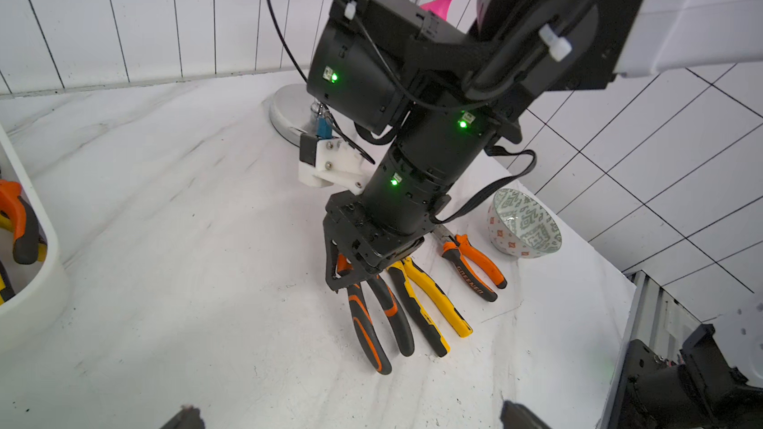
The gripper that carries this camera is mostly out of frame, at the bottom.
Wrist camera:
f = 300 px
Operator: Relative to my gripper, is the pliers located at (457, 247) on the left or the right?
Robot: Right.
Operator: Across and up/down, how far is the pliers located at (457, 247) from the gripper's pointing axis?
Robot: 0.160 metres right, 0.108 metres down.
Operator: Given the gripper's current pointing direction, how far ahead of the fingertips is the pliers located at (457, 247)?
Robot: 0.320 metres.
